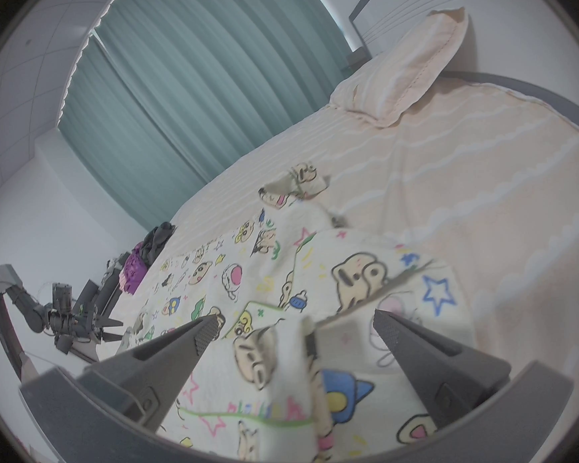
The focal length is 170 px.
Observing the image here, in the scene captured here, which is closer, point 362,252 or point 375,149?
point 362,252

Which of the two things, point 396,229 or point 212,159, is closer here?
point 396,229

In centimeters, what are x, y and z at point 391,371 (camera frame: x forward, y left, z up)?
(7.6, -6.1, -8.4)

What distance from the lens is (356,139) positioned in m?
0.314

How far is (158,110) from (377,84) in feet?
6.224

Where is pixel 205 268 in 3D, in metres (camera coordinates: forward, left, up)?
(0.294, 0.153, -0.067)

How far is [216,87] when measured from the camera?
1.113m

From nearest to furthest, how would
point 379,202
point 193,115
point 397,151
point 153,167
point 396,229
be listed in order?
point 396,229 < point 379,202 < point 397,151 < point 193,115 < point 153,167

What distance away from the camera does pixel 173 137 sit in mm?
1392

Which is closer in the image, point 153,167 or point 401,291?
point 401,291

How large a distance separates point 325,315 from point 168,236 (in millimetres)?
949

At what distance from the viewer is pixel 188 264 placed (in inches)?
14.51

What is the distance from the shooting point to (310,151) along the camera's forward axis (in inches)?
16.30

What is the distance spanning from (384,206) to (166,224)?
39.03 inches

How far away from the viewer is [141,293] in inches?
19.10

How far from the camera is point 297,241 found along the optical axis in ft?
0.562

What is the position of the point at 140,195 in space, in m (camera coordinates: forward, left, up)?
(1.809, 1.952, 0.474)

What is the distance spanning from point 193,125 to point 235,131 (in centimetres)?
42.1

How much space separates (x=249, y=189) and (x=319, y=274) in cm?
41.2

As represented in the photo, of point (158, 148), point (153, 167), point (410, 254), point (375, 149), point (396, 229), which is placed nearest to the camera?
point (410, 254)

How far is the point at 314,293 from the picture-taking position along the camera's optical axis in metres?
0.129

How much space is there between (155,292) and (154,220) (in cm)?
236.1

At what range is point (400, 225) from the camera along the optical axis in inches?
5.50
